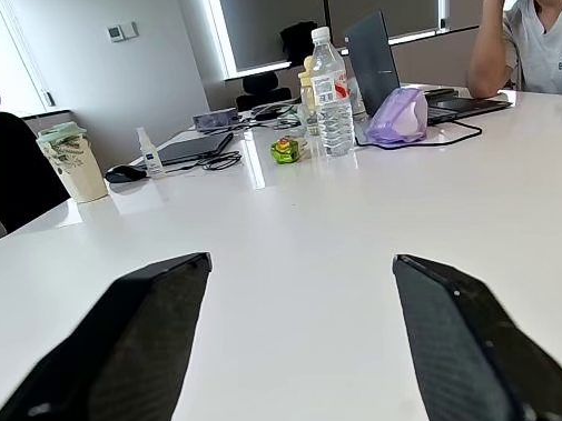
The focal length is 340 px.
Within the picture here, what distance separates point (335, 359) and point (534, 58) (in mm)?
1022

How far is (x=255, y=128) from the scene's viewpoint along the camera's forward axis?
1.296m

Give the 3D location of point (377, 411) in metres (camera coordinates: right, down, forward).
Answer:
(0.052, 0.109, 0.168)

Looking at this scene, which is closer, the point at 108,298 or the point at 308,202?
the point at 108,298

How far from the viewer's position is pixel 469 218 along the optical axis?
0.339 metres

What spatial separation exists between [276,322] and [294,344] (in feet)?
0.103

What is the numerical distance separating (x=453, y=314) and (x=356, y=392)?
0.489 feet

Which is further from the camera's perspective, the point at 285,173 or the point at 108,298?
the point at 285,173

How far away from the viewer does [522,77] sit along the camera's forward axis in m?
0.912

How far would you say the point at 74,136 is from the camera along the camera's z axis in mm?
727

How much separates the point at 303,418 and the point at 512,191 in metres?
0.349

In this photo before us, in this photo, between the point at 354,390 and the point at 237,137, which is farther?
the point at 237,137

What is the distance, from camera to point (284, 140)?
29.30 inches

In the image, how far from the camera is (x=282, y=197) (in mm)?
536

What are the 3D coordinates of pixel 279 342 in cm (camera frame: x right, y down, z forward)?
(-0.1, 9.6, 23.6)

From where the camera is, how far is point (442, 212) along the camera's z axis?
36.3 centimetres

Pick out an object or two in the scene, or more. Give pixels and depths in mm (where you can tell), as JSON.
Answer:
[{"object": "water bottle", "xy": [329, 90]}, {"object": "laptop", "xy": [383, 51]}, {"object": "paper cup", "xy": [71, 161], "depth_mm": 729}, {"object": "purple pouch", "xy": [398, 116], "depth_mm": 631}]

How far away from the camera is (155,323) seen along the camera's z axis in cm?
7.0
